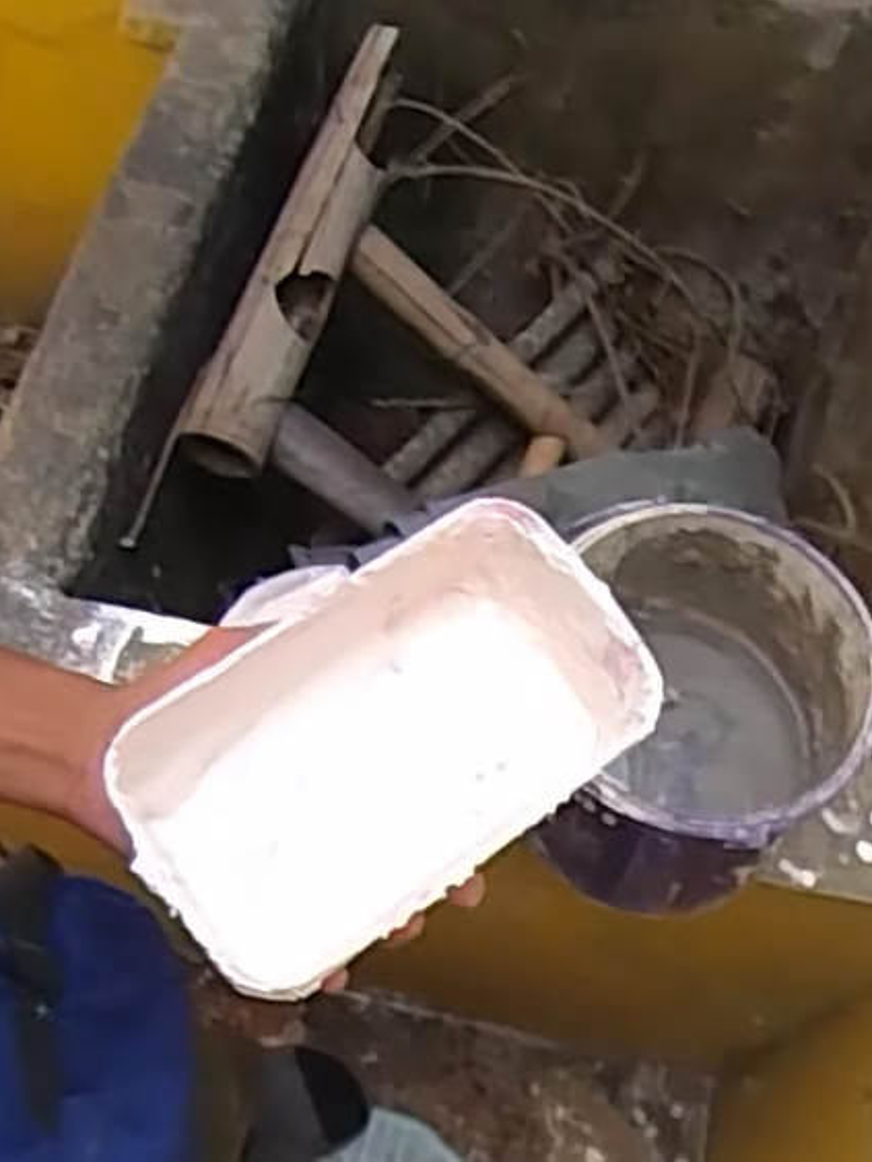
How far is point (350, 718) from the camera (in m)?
0.437
